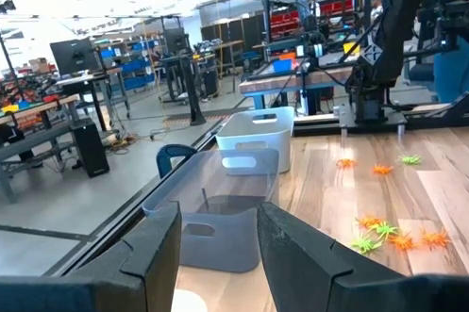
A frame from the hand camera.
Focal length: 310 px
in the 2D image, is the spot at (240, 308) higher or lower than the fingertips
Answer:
lower
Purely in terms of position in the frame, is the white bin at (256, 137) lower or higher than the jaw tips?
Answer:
higher
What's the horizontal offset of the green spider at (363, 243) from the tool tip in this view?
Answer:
right by 18.4 cm
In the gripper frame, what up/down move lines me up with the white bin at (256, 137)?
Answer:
down by 8.3 cm
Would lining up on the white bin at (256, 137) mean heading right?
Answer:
yes
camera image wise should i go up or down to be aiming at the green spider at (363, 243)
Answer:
down
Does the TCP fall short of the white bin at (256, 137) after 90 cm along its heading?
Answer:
no
